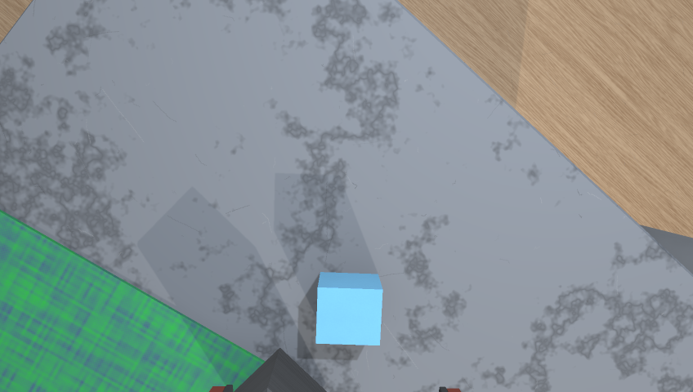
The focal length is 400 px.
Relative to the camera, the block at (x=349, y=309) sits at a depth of 22.4 cm.
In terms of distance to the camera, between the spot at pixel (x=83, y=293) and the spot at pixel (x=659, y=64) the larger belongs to the spot at pixel (x=659, y=64).
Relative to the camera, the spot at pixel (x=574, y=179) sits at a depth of 24.6 cm.
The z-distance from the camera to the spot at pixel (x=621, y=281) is 25.4 cm.
